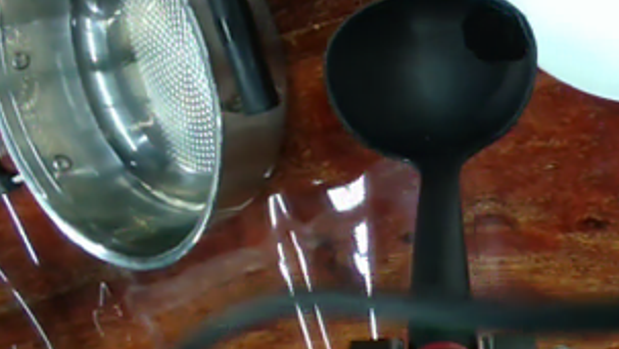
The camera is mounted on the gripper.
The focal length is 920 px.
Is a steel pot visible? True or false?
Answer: true
